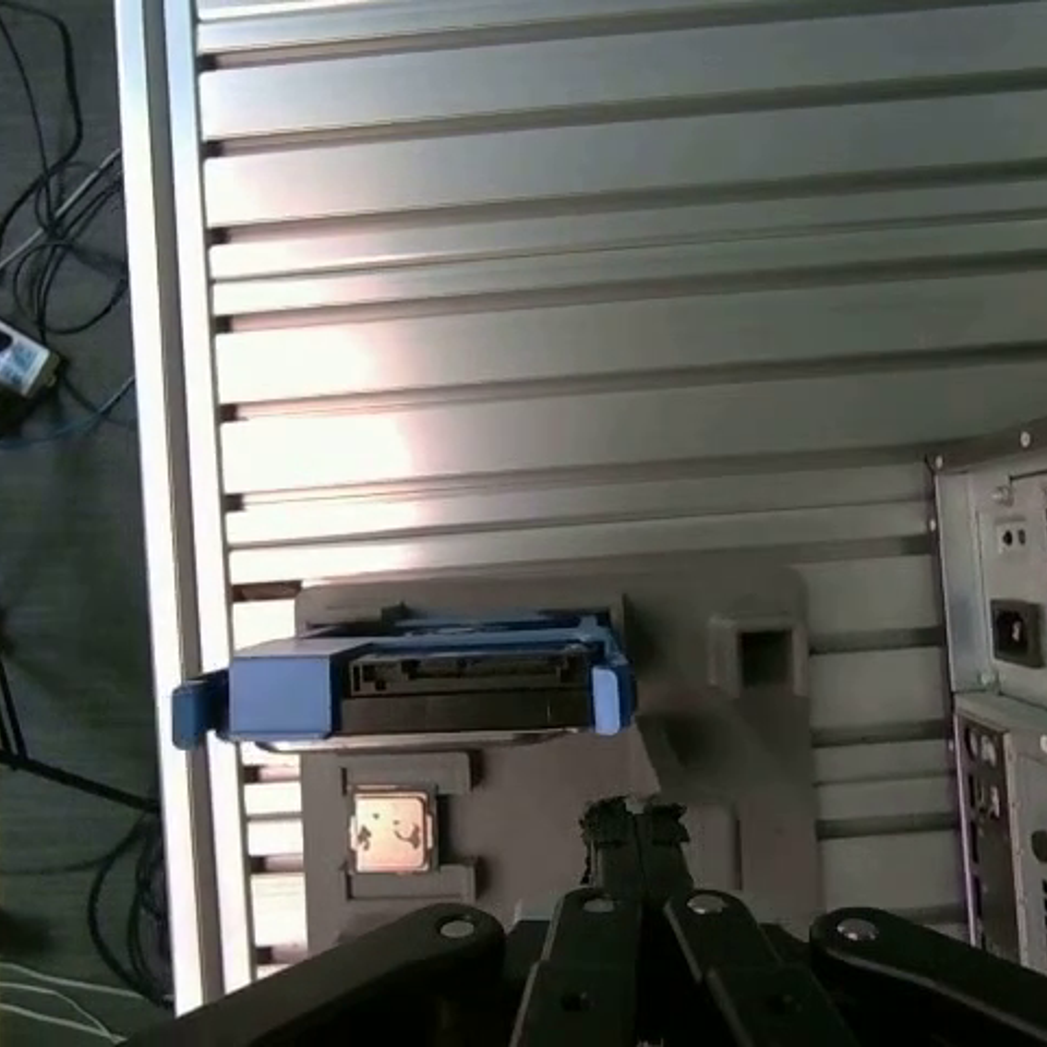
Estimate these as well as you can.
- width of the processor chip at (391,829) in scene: 3.4 centimeters.
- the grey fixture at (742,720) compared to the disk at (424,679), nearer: The disk.
